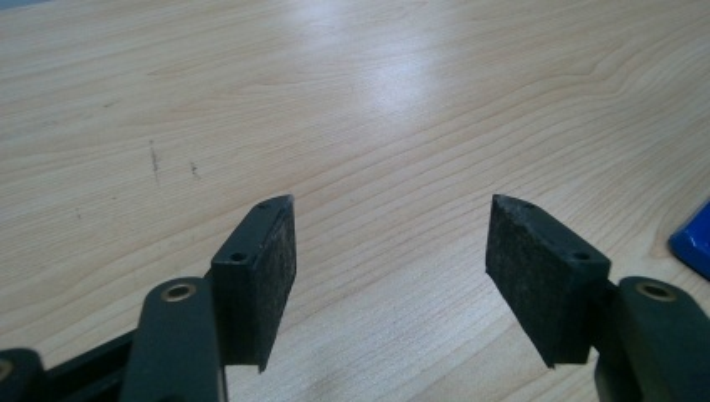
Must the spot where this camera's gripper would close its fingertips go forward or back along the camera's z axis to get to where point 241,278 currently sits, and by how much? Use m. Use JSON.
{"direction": "back", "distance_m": 0.042}

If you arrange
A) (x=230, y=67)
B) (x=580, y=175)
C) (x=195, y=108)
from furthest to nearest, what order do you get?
1. (x=230, y=67)
2. (x=195, y=108)
3. (x=580, y=175)

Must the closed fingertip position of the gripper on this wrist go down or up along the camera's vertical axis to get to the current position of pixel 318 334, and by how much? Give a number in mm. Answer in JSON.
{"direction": "down", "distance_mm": 50}

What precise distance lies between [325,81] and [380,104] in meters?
0.05

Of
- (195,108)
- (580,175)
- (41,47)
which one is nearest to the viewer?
(580,175)

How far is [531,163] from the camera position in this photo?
0.709ft

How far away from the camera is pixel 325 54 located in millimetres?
293

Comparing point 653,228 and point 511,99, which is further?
point 511,99

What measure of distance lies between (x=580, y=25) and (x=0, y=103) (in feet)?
1.51

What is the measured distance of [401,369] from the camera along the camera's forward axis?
0.482ft

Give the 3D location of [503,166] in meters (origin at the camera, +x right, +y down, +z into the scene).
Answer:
(0.088, -0.021, 0.215)

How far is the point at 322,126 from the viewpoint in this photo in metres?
0.24

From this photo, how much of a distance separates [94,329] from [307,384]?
98 mm

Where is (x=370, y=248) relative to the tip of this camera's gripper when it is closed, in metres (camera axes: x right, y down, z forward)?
(-0.002, 0.016, 0.068)

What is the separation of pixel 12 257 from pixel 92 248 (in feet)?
0.13

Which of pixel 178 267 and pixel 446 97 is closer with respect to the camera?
pixel 178 267

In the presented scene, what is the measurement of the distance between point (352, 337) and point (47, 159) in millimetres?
217

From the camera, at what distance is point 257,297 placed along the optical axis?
7.4 centimetres

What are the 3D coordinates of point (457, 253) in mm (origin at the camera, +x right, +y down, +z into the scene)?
(51, 26, 179)

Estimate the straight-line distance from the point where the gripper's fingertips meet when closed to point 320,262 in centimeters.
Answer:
7.3

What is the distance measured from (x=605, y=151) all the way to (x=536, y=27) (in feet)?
0.50

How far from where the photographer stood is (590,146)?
0.23m

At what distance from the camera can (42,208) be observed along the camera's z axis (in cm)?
20.0

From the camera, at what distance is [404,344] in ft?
0.50

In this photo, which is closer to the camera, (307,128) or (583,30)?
(307,128)

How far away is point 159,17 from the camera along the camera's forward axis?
335 mm

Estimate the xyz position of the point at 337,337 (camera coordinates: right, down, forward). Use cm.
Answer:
(-0.8, 5.8, 15.5)
